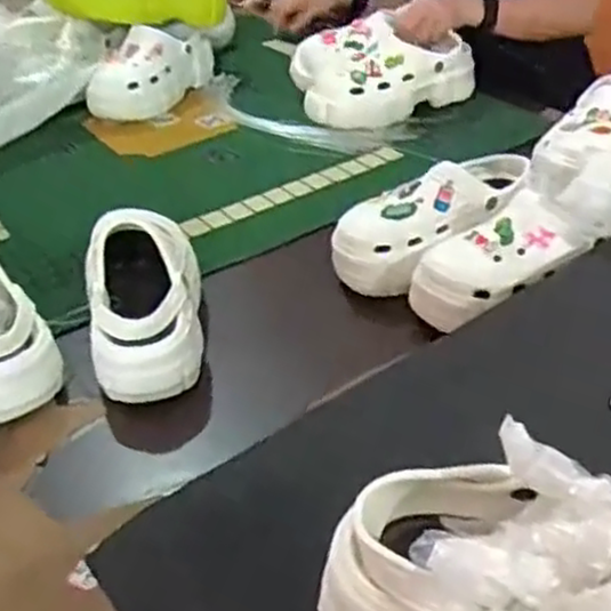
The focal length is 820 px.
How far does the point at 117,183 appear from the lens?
1143mm

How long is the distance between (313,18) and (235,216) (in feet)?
2.242

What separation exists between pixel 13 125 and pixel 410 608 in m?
0.995

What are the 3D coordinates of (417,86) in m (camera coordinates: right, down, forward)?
(0.163, -0.319, 1.185)

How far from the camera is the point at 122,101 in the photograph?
1.217 metres

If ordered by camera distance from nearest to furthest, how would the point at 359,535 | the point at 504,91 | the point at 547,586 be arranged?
1. the point at 547,586
2. the point at 359,535
3. the point at 504,91

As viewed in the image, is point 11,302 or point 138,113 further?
point 138,113

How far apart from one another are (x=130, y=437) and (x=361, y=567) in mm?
375

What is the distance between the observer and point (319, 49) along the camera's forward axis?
4.049 feet

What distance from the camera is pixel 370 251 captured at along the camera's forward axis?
833 mm

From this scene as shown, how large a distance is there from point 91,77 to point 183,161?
205 mm

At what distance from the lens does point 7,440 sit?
28.39 inches

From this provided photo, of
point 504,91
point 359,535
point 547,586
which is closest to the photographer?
point 547,586

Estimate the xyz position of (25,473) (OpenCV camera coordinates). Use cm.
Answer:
(-23.6, 14.1, 69.6)

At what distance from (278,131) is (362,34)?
19.4 centimetres

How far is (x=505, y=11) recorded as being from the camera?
1265 millimetres

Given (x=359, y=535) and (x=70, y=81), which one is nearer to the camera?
(x=359, y=535)

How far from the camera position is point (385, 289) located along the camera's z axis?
848 mm

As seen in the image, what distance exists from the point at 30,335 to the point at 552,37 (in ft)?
3.230

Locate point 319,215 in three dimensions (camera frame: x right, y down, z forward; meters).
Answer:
(0.018, -0.116, 1.051)

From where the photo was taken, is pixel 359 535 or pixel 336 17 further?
pixel 336 17

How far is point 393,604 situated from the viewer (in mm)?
371

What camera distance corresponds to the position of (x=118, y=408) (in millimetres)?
737
